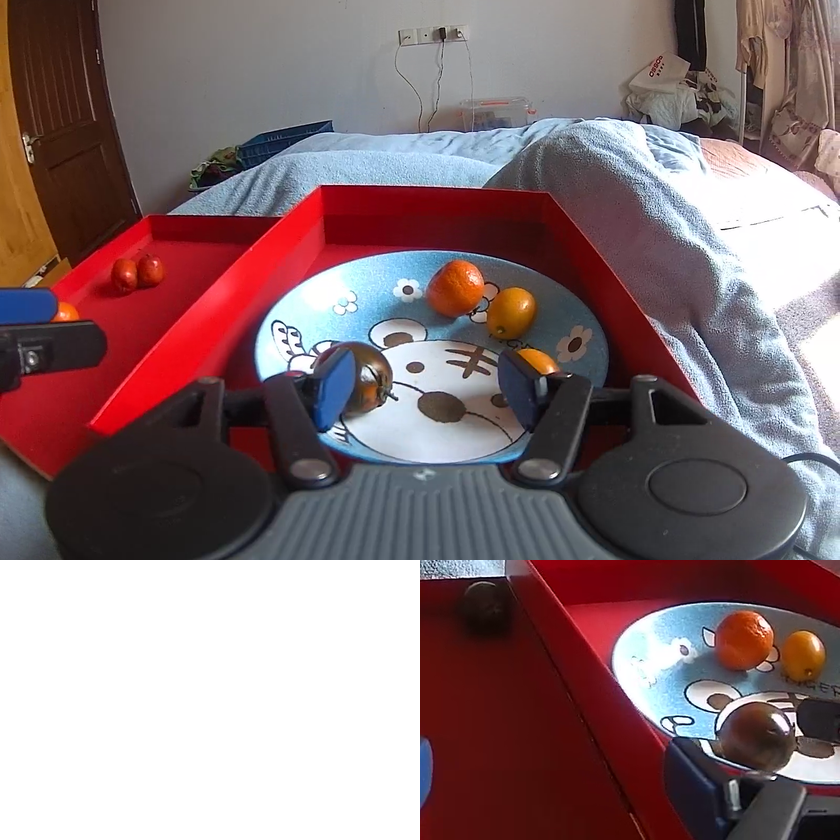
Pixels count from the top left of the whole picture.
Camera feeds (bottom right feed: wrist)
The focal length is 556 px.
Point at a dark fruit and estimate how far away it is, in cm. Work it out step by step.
Location: (485, 606)
Edge pixels: (486, 579), (486, 636)
Apparent size = 636 - 579 = 57 px
Actual size ≈ 4.1 cm
Distance from the camera = focal length * actual size / apparent size = 556 * 4.1 / 57 = 40.0 cm
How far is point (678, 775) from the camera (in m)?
0.12
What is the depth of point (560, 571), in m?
0.45
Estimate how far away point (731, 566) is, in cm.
49.1
